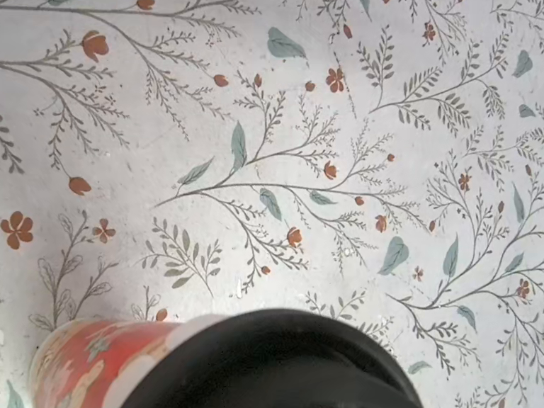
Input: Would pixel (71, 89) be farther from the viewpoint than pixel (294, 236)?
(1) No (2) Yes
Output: (1) No
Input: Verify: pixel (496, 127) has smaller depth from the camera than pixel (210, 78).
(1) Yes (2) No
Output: (2) No
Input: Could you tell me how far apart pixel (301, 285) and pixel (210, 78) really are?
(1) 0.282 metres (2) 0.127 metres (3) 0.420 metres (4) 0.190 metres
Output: (2) 0.127 metres
